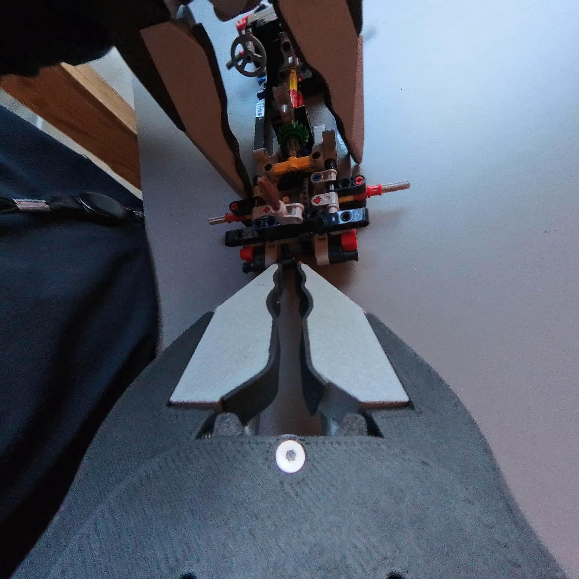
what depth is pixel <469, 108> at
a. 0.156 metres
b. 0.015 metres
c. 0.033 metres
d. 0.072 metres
a
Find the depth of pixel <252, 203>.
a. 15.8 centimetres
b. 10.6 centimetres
a
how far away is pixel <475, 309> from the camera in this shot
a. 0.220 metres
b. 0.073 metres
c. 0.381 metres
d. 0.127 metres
d
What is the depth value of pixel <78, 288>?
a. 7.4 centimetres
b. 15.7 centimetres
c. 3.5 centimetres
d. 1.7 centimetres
b
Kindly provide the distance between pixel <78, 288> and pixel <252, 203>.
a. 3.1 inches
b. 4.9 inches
b
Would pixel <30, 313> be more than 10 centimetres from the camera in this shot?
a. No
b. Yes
b
